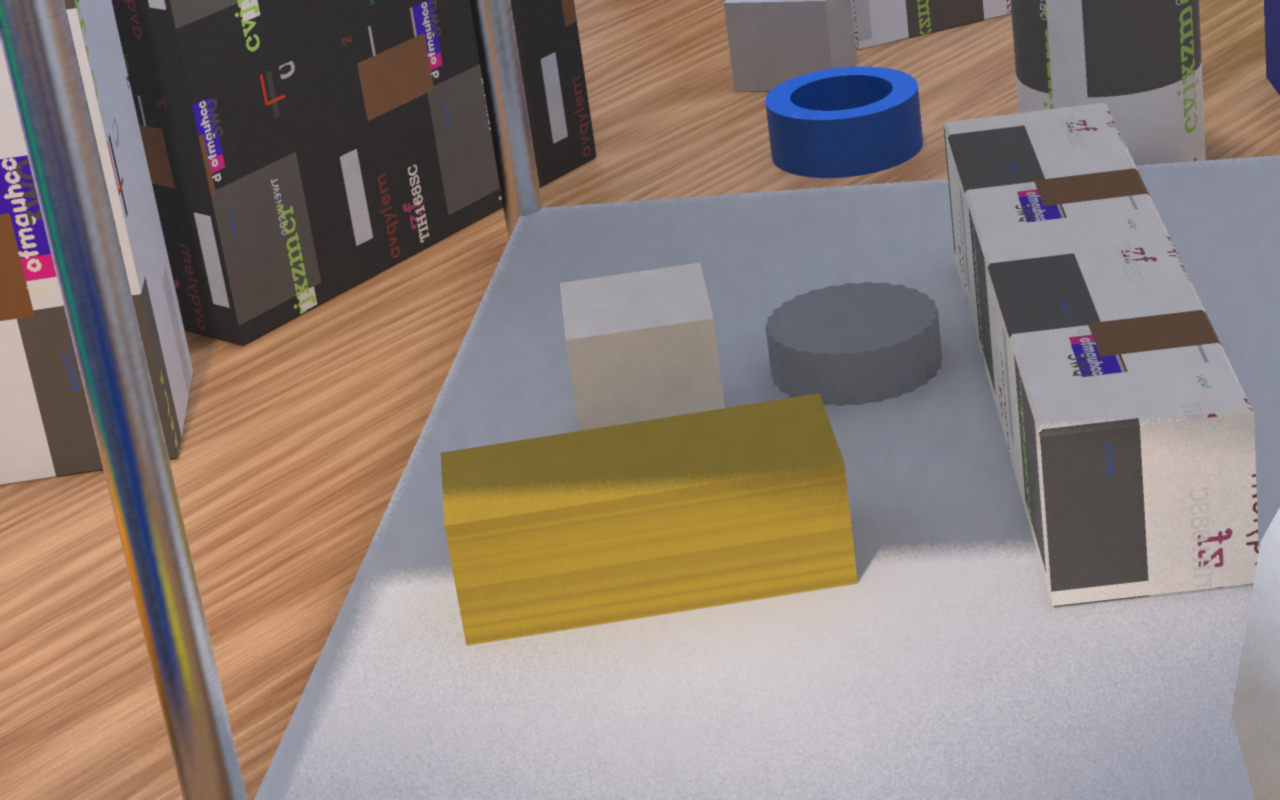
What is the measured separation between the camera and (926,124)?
858 mm

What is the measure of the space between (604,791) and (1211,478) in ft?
0.447

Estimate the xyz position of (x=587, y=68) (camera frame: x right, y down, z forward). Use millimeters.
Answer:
(-19, -117, 953)

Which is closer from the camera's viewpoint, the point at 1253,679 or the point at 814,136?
the point at 1253,679

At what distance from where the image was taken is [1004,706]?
51.9cm

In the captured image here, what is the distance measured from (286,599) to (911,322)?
16.3cm

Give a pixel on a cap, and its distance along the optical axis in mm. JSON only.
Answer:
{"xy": [854, 343], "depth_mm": 645}

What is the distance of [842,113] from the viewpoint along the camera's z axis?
822 millimetres

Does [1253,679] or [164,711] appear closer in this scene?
[1253,679]

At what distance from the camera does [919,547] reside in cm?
58.0

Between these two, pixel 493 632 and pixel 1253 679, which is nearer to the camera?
pixel 1253 679

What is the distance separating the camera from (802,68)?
898 mm

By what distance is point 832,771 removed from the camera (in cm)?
50.7

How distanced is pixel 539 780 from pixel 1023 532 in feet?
0.417

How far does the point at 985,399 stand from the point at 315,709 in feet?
0.602

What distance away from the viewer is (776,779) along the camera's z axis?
507 millimetres

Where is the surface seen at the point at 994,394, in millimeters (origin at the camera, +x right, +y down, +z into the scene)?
(83, -1, 634)

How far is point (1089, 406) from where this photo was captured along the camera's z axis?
540 mm
